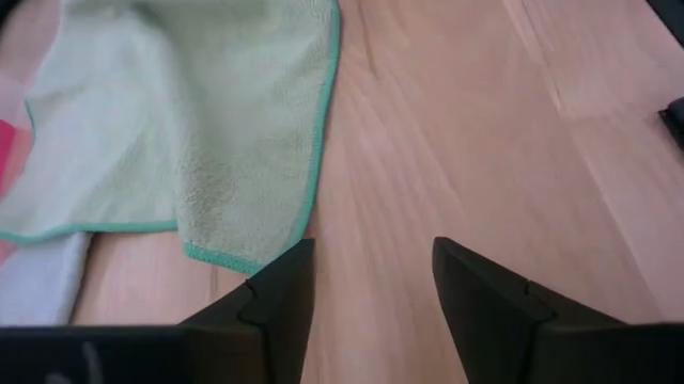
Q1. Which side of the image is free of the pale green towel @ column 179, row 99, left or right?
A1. right

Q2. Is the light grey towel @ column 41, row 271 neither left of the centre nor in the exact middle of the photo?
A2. no

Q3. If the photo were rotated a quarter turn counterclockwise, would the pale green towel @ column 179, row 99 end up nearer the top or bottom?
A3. bottom

